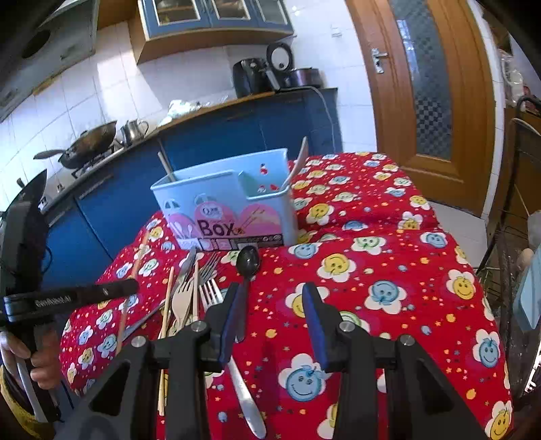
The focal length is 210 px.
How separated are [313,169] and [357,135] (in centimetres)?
118.3

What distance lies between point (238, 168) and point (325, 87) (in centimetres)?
143.4

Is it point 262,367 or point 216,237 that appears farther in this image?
point 216,237

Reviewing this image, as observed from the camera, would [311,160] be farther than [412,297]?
Yes

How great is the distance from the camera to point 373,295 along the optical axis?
16.5 centimetres

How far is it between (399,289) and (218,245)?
8.97 inches

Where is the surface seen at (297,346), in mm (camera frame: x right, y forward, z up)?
(21, 148, -89)

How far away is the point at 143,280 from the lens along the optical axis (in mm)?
271

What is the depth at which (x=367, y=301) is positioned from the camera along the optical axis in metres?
0.162

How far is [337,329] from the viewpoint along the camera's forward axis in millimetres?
78

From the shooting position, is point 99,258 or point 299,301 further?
point 99,258

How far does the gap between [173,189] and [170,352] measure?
0.223 m

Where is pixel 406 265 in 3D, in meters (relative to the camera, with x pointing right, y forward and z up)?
(0.139, 0.178, -0.031)

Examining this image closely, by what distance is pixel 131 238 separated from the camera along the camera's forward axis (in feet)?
2.136

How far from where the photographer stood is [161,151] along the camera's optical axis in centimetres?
63.9

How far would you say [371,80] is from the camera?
0.935 meters

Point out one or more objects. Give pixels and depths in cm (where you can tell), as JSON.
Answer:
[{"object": "red flowered cloth", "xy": [389, 271], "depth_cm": 18.0}, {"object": "white spoon", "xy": [299, 162], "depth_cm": 21.3}, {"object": "chopstick", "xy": [166, 166], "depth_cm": 28.7}, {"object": "black spoon", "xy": [248, 259], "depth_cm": 23.6}, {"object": "wooden door", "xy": [423, 85]}, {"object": "box", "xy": [223, 200], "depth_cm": 23.4}]
